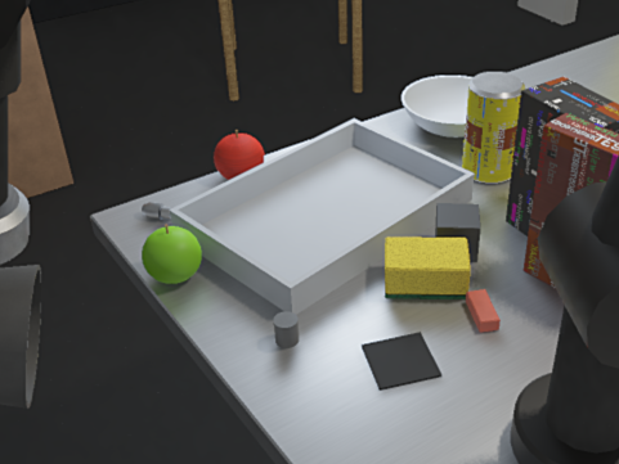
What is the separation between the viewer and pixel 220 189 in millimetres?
951

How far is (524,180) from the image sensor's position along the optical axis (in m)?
0.883

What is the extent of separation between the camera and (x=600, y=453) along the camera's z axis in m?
0.620

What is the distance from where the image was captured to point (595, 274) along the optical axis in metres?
0.521

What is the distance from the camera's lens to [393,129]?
1125 mm

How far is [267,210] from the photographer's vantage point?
0.972 metres

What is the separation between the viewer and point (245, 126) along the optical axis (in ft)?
7.932

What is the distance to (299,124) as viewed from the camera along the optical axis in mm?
2419

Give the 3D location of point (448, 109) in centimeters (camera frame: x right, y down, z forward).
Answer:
(19.5, -17.2, 115.5)

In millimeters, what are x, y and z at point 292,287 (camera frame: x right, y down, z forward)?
(-16, 53, 802)

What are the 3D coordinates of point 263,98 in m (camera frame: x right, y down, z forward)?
(-0.139, -0.408, 2.560)

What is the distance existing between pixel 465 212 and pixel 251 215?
0.817 ft

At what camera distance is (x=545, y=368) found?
745 mm

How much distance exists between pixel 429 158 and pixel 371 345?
30.2 centimetres
